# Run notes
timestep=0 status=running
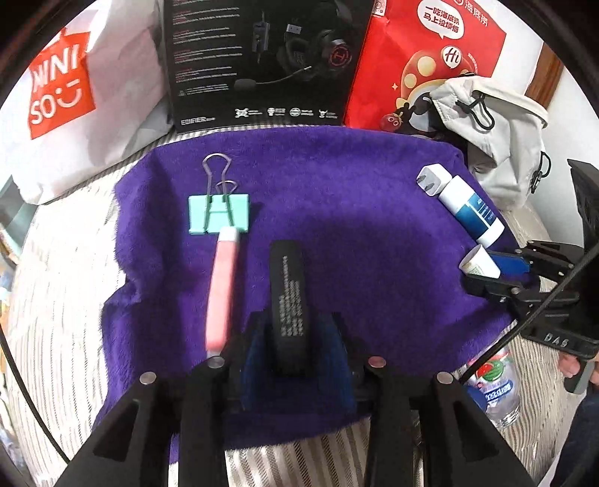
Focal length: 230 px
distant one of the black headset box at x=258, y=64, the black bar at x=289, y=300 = the black headset box
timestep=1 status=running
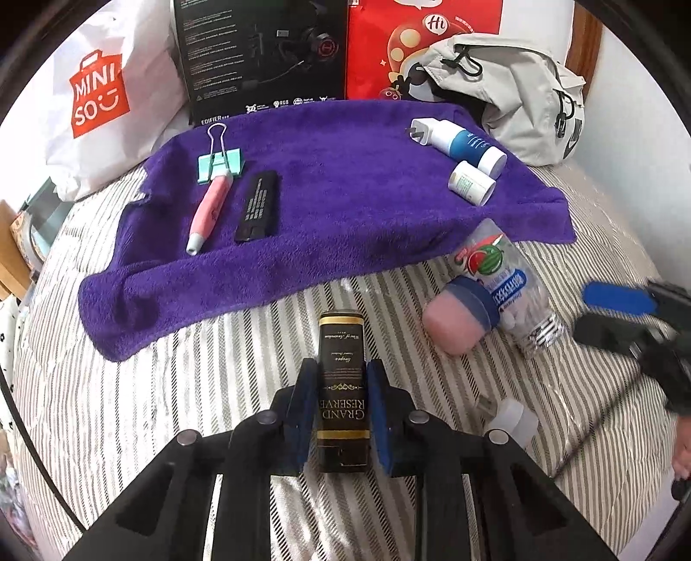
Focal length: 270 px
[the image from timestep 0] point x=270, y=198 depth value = 17.5 cm
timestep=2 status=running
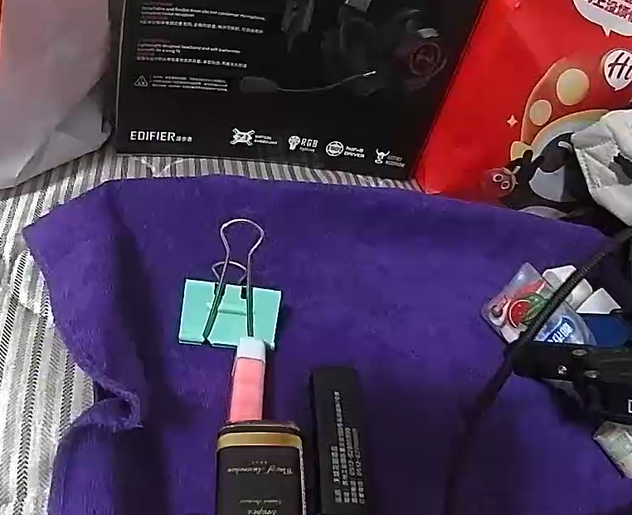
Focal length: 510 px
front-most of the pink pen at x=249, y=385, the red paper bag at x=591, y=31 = the pink pen
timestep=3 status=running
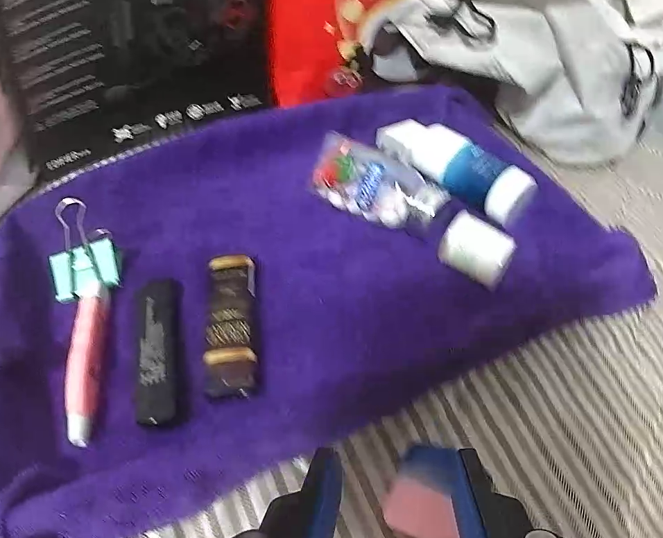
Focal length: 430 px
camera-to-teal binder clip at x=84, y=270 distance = 21.4 cm
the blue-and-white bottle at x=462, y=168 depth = 24.6 cm
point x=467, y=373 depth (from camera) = 18.6 cm
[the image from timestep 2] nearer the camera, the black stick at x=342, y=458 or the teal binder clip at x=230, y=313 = the black stick
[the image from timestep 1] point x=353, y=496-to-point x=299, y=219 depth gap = 7.9 cm
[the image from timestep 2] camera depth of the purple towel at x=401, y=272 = 28.8 cm
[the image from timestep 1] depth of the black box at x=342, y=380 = 11.4 cm
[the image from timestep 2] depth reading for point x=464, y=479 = 19.7 cm
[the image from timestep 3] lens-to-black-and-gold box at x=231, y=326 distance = 18.9 cm
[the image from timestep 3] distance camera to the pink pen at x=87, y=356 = 17.5 cm
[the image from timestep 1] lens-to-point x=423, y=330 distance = 13.9 cm
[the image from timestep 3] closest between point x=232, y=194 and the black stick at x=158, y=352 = the black stick at x=158, y=352
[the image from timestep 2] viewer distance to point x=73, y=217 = 21.0 cm
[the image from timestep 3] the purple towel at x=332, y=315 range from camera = 20.5 cm
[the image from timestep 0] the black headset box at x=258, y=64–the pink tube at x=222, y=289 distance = 22.4 cm
